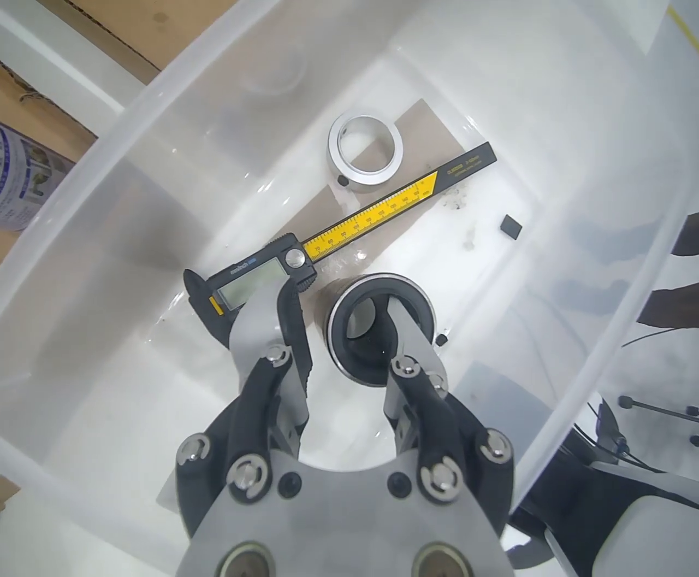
> The spot at pixel column 566, row 386 — depth? No need to be exact. Write numbers in words.
eleven centimetres
> How far off is the spot at pixel column 521, row 295 from whoever took this picture? No need to be exact. Write numbers in words.
twenty centimetres
> Please report the distance between the lens and the spot at pixel column 149, row 504. No need to be exact. Write numbers in words.
seventeen centimetres
